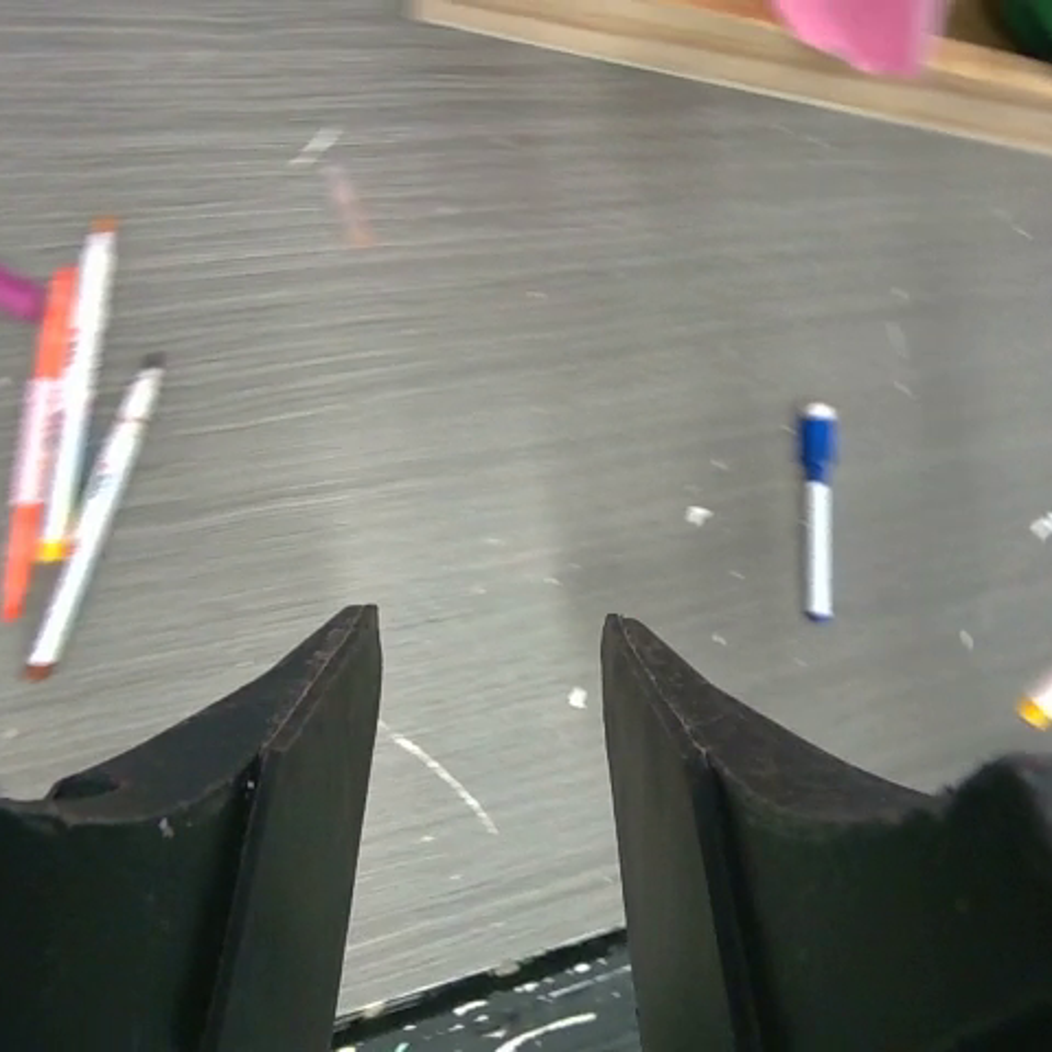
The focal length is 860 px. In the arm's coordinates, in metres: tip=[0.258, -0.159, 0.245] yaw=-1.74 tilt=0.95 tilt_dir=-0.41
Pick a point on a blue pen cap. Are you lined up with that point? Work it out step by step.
Blue pen cap: at (818, 417)
Spot straight below the gripper: (322, 585)
Error right in the image ≈ 0.241 m
Error up in the image ≈ 0.083 m
Image right, in the arm's axes = (cos(yaw), sin(yaw)) = (cos(-1.74), sin(-1.74)) = (-0.168, -0.986)
Image up, in the arm's axes = (-sin(yaw), cos(yaw)) = (0.986, -0.168)
Move = error right × image right + error up × image up = 0.241 × (-0.168, -0.986) + 0.083 × (0.986, -0.168) = (0.041, -0.252) m
Target = tip + move = (0.258, -0.159) + (0.041, -0.252) = (0.299, -0.411) m
Distance to move = √(0.041² + (-0.252)²) = 0.255 m
Lined up (within 0.02 m)? 0.255 ≥ 0.02, so no
